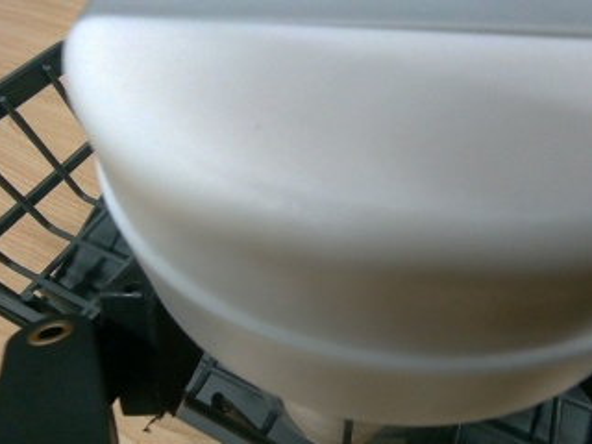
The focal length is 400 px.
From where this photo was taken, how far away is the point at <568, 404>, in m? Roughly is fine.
0.16m or so.
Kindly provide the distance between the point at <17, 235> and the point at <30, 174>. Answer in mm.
52mm or so.
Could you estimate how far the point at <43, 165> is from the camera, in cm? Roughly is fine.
That's 28cm.
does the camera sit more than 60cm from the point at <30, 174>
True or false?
false
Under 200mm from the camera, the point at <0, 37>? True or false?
false
